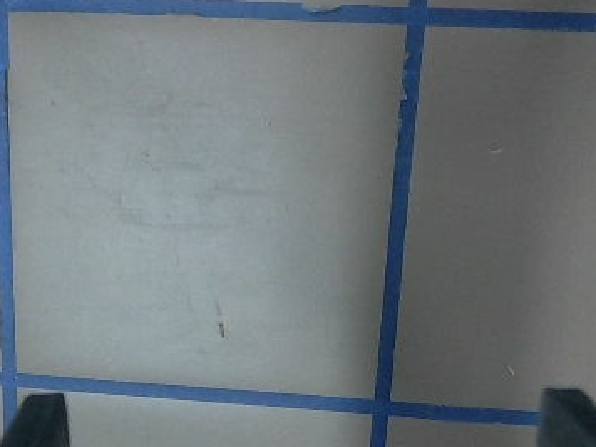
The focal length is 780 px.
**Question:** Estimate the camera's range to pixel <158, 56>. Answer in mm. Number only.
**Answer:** 446

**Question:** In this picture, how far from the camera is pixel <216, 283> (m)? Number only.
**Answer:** 0.478

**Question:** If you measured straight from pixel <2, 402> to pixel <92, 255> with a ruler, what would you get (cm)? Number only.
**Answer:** 12.1

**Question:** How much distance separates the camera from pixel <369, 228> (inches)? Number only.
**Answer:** 18.4

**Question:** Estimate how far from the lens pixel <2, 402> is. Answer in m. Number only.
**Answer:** 0.500

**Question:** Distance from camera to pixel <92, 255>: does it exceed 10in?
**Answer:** yes

